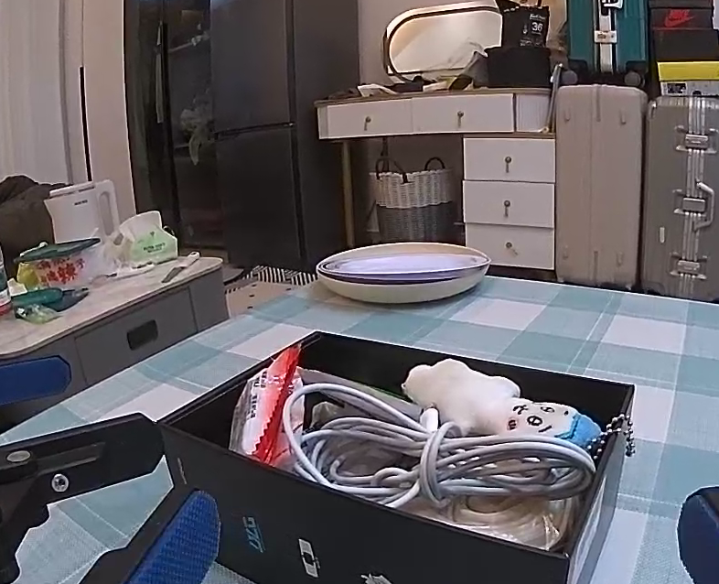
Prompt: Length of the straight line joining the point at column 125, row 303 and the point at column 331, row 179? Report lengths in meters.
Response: around 1.579 meters

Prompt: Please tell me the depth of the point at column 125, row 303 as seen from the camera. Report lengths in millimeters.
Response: around 1035 millimeters

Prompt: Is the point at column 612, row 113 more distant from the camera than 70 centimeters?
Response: yes

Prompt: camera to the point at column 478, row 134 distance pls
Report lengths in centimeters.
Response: around 196.1 centimeters

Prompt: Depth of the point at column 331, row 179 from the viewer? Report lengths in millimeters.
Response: around 2491 millimeters

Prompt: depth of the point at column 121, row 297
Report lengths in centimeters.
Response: around 107.1 centimeters

